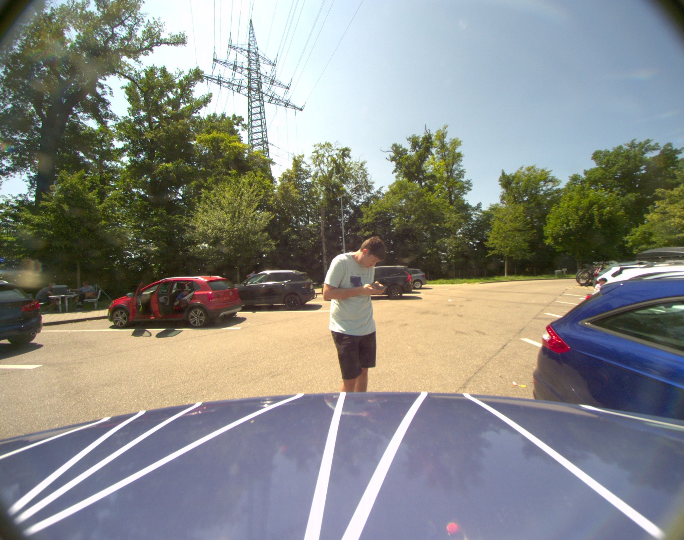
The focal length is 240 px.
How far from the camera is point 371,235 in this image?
25.6m

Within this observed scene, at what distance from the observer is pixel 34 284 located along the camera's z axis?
51.5ft

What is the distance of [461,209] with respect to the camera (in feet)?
111

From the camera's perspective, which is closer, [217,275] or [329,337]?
[329,337]

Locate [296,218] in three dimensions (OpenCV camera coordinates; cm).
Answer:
(-513, -592, 2627)

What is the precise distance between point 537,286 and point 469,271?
1848cm

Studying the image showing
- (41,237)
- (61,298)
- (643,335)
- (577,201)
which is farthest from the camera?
(577,201)

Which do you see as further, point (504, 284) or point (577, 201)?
point (577, 201)

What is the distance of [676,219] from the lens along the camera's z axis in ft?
45.9

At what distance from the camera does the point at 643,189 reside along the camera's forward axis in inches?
1722

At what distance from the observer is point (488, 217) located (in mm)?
35038

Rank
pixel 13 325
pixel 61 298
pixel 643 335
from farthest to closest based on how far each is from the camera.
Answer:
pixel 61 298 → pixel 13 325 → pixel 643 335

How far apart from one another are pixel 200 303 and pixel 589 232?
109ft

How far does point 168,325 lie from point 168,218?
16076 millimetres

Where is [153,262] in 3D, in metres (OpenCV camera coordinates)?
(-15.40, -0.82, 19.45)

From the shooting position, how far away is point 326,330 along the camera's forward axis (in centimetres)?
205

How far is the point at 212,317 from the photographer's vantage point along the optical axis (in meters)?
6.84

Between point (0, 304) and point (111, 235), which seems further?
point (111, 235)

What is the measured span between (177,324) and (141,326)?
4.01 feet

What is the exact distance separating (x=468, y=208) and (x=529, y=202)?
37.6ft

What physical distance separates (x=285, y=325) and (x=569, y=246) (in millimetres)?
31132

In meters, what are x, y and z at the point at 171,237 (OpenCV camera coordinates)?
(-15.03, -3.06, 21.06)

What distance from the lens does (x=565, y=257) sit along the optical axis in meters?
38.6
